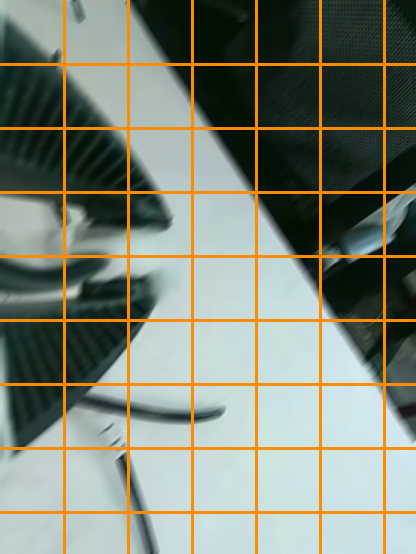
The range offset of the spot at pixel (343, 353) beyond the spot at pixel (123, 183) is 279 millimeters.
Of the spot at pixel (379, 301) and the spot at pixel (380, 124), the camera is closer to the spot at pixel (380, 124).
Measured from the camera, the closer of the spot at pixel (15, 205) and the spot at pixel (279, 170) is the spot at pixel (15, 205).
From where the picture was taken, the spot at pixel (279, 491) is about 305 millimeters away.
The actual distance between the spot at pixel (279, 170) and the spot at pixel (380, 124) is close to 139 millimeters.
